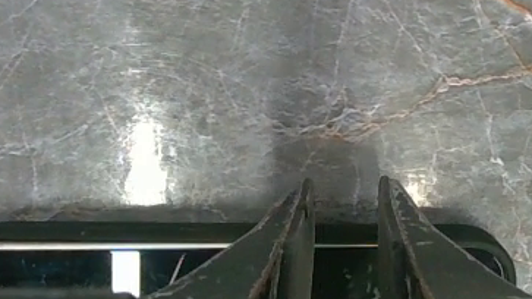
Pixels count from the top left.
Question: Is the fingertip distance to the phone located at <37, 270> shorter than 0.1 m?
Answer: Yes

